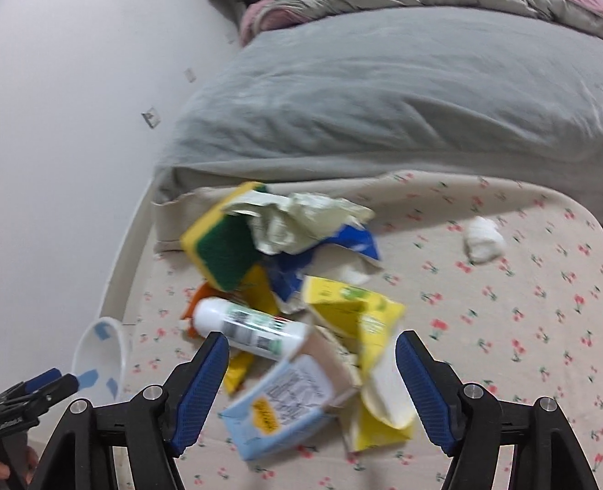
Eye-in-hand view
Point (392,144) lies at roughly 248 mm from the camera.
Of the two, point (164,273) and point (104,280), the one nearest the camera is point (164,273).
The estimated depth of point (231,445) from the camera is 204 mm.
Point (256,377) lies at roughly 236 mm from the camera.
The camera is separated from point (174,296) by 323 mm.
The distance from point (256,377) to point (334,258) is 131 mm.
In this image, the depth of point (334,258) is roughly 254 mm.
